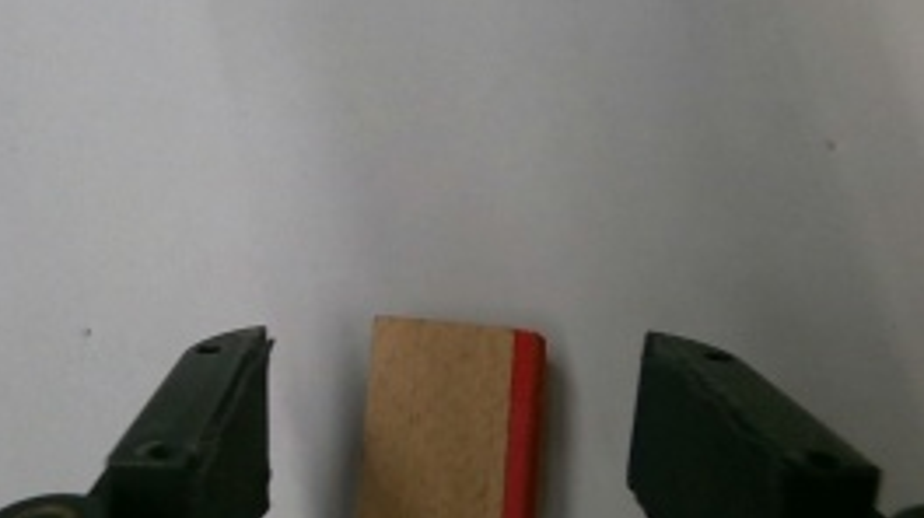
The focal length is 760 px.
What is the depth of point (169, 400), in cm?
7.8
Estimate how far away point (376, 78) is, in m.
0.131
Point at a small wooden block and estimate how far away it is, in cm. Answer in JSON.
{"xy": [453, 421], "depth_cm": 10.7}
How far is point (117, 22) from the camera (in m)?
0.137
